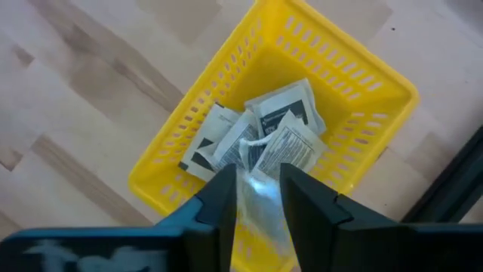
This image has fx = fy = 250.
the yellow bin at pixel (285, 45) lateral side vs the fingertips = right
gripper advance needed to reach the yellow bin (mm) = 101
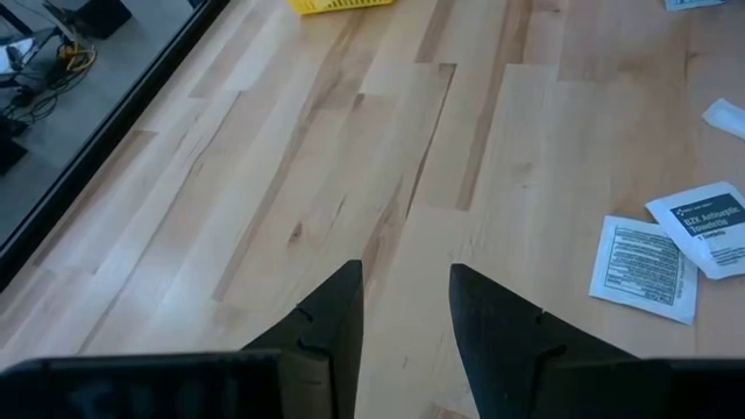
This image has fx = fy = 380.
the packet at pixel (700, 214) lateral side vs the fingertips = right
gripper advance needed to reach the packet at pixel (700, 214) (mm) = 115
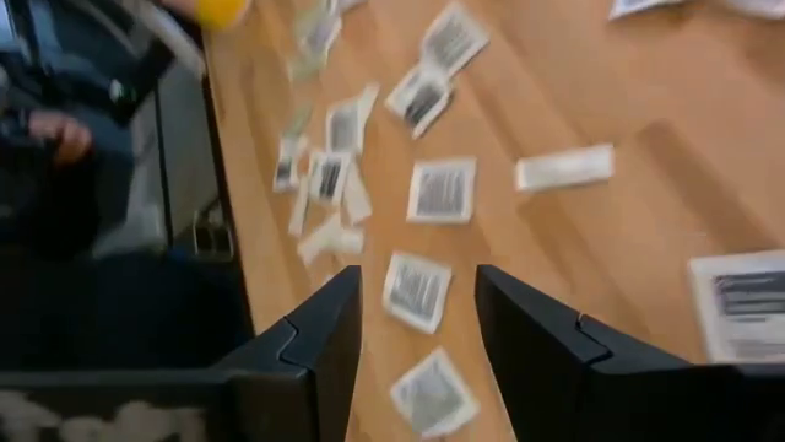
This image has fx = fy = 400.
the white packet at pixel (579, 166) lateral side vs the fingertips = right
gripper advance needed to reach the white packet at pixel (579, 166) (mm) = 158
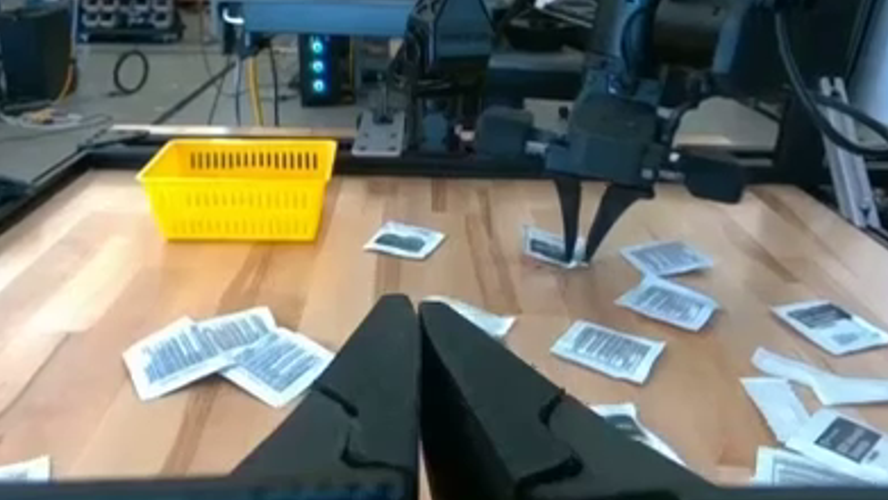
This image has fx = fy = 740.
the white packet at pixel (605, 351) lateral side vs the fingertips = right
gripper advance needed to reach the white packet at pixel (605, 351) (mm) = 284
